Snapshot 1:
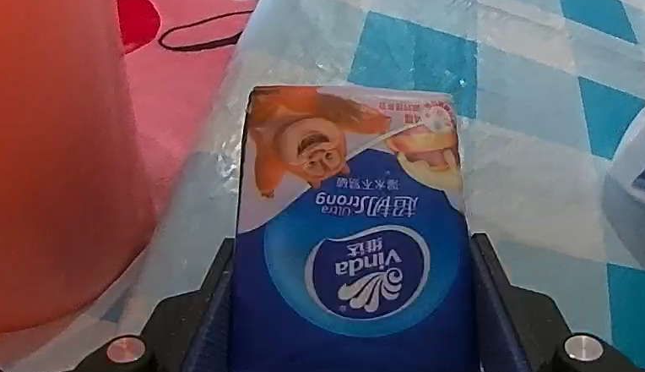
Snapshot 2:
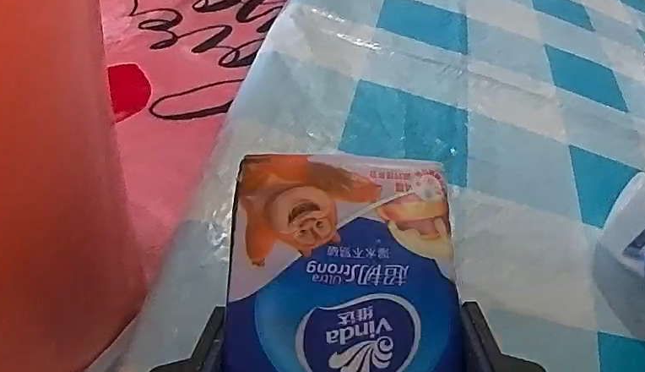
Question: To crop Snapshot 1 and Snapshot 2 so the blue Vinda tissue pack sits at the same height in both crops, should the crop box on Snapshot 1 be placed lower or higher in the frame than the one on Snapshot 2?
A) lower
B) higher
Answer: B)

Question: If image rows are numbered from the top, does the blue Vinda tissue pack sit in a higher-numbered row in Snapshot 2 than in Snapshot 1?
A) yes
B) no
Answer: A)

